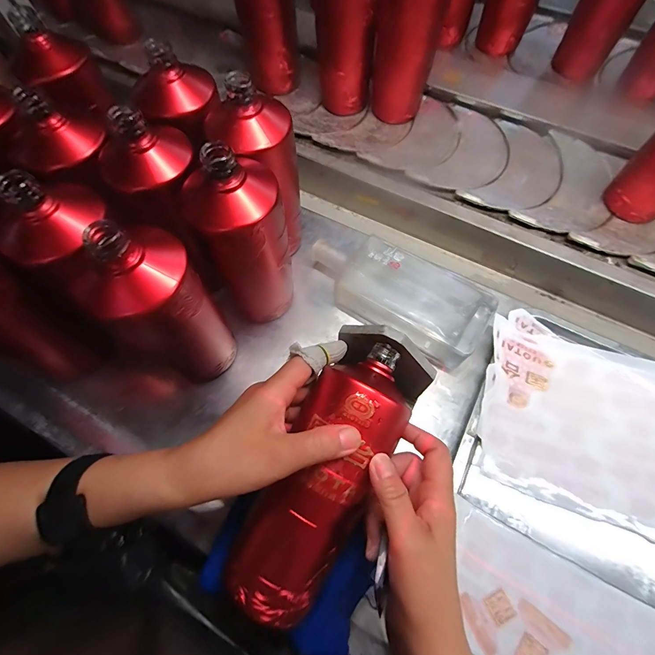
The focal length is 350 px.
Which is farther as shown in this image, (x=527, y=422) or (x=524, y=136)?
(x=524, y=136)

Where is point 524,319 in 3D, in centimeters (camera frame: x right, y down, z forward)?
(23.9, -1.0, 42.0)

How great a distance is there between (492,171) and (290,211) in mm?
313

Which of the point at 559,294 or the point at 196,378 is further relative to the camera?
the point at 559,294

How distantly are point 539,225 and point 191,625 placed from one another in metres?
0.574

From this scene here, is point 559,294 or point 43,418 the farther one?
point 559,294

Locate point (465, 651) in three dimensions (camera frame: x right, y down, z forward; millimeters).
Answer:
(87, 204, 218)

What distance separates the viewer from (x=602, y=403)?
15.50 inches

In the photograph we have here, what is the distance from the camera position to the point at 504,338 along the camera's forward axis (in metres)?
0.403

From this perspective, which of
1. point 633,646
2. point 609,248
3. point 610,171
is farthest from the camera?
point 610,171

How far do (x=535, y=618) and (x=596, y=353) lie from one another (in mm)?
284

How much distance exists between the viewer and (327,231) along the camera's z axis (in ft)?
1.641

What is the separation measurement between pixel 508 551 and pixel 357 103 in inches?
24.34

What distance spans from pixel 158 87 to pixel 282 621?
1.557 feet

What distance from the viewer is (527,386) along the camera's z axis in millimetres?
397

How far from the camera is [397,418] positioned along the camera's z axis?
276 mm

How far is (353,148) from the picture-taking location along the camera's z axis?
0.529m

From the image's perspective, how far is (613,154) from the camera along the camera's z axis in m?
0.505

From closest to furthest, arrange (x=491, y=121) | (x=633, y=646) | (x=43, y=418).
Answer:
(x=633, y=646) < (x=43, y=418) < (x=491, y=121)

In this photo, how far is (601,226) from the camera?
0.462 meters

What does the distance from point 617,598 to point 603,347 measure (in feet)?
0.826

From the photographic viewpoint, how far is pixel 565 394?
1.306ft

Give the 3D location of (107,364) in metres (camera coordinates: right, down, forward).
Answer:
(-0.266, 0.044, 0.416)
